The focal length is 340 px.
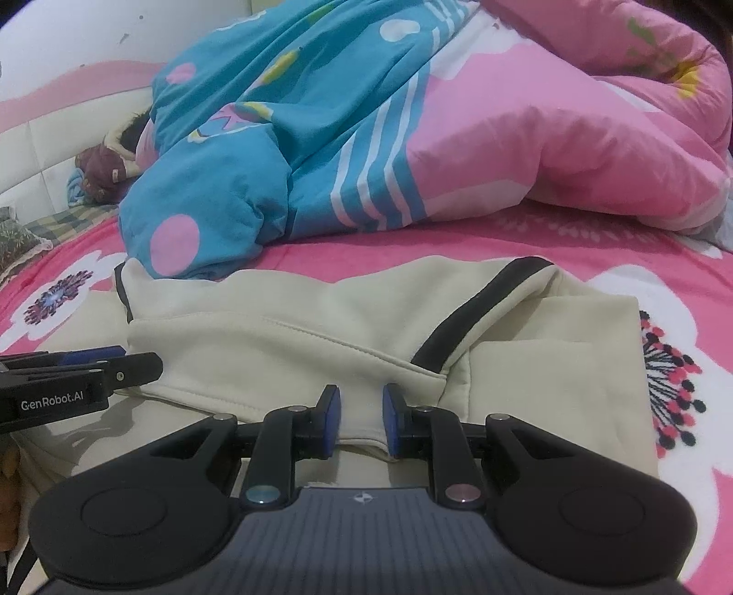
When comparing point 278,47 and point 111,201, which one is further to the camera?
point 111,201

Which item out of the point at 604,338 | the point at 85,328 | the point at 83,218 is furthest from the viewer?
the point at 83,218

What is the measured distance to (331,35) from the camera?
0.377m

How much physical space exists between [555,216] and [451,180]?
0.484ft

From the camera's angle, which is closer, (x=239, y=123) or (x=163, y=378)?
(x=163, y=378)

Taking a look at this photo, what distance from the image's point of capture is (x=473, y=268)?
194mm

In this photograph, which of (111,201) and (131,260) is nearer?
(131,260)

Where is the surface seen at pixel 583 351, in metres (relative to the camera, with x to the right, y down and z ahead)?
(0.112, 0.019, 0.147)

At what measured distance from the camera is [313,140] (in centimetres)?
32.2

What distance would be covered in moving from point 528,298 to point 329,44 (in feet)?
1.508

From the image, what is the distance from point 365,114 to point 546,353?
1.022ft

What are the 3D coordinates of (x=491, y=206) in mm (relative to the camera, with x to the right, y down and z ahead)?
(115, -97, 282)

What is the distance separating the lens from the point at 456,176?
0.847 feet

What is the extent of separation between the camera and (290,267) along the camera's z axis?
29.6cm

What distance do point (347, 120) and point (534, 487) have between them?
368 mm

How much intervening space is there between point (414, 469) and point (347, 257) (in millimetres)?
206

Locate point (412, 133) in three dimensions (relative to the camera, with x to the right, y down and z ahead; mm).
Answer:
(45, -161, 273)

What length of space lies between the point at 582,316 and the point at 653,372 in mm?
62

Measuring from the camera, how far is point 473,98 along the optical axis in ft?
0.868

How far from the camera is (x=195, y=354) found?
162 millimetres

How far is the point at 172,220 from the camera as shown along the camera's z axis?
0.298 meters

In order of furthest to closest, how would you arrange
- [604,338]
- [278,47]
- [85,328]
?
[278,47] > [85,328] > [604,338]

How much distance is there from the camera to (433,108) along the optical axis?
0.284 m
